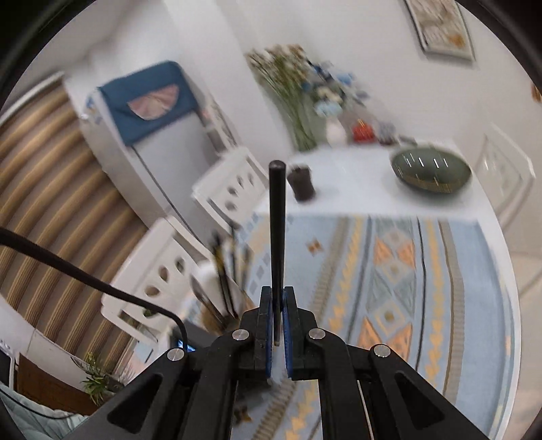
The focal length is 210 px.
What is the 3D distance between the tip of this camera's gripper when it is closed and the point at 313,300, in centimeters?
28.9

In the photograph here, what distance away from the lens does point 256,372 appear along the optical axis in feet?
0.21

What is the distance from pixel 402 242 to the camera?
0.41m

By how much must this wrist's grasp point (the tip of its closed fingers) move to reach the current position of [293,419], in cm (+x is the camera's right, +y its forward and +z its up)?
(3.4, 11.3, -25.2)

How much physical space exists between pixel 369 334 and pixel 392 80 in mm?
926

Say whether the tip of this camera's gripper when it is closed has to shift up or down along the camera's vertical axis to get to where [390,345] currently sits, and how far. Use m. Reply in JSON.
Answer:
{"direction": "down", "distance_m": 0.139}

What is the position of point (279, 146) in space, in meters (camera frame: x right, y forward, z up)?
(0.034, 0.876, 0.426)

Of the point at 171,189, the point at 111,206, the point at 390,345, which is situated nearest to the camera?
the point at 390,345

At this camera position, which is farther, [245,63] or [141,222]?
[141,222]

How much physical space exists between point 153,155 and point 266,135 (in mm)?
583

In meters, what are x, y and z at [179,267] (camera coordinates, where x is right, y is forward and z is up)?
(-0.286, 0.600, -0.084)

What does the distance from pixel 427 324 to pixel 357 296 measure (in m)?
0.15

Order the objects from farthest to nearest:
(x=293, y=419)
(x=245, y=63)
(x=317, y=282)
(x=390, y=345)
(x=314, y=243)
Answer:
(x=245, y=63) > (x=314, y=243) > (x=317, y=282) > (x=390, y=345) > (x=293, y=419)

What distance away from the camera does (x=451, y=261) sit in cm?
32.1

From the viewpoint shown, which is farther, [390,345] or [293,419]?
[390,345]

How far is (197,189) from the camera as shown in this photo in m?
0.64

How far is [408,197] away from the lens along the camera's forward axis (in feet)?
1.63

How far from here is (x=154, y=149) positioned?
88.4cm

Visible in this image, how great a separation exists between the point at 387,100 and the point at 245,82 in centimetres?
60.8

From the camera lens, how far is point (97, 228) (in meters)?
1.13

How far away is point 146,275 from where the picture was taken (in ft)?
1.67

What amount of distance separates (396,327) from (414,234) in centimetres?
23.7

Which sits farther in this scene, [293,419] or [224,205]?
[224,205]

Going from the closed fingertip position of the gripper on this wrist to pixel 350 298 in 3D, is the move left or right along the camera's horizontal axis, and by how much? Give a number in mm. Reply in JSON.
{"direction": "right", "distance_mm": 147}

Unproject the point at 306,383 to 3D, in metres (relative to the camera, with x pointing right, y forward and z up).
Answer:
(0.057, 0.284, -0.238)

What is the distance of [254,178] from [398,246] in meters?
0.64

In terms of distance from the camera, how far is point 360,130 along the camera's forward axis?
75.1 cm
